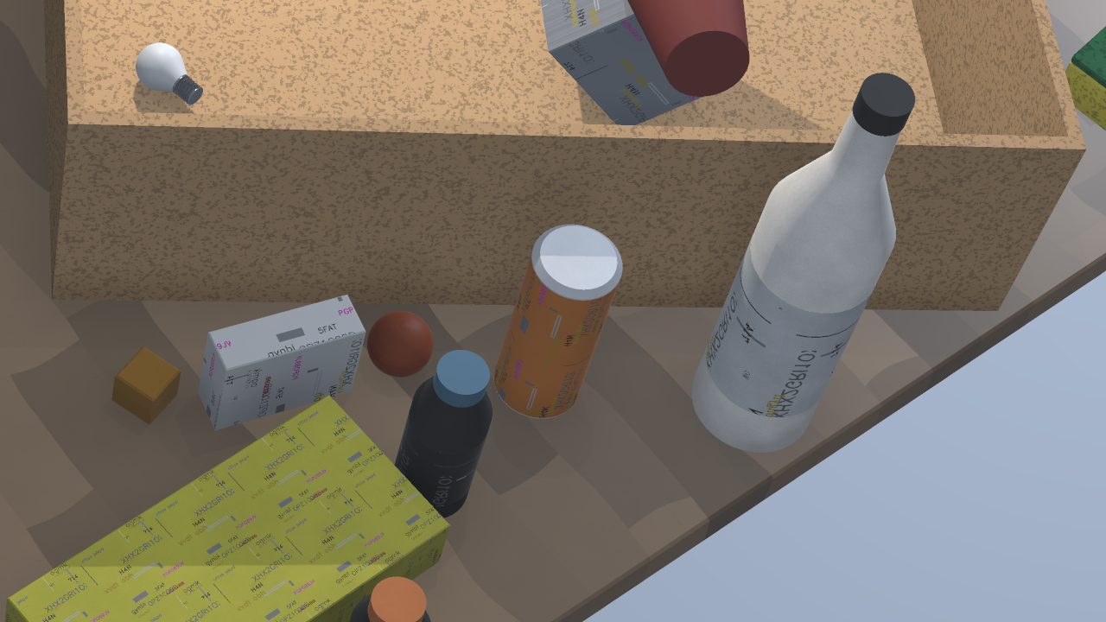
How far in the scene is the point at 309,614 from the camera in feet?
5.324

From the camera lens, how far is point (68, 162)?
1.653 m

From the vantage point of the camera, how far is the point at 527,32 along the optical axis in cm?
194.8

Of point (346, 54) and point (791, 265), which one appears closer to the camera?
point (791, 265)

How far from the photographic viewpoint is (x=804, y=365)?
5.637 feet

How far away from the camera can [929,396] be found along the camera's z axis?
117.08 inches

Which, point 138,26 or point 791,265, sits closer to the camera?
point 791,265

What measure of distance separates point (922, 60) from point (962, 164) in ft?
0.855

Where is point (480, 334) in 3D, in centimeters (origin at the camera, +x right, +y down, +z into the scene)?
(-4.4, 1.5, 180.5)

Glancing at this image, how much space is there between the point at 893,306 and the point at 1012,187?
0.132 metres

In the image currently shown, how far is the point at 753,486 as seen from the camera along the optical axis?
177.9cm

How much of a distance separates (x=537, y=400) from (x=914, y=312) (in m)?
0.275

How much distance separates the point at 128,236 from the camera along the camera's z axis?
5.631 feet

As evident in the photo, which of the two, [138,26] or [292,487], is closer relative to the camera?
[292,487]

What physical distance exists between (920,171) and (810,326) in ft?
0.448

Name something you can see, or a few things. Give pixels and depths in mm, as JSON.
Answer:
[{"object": "bottle", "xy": [447, 431], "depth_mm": 1651}]

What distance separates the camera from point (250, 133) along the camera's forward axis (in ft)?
5.413

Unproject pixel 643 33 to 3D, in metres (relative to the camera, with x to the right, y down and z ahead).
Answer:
(0.056, -0.173, 1.834)
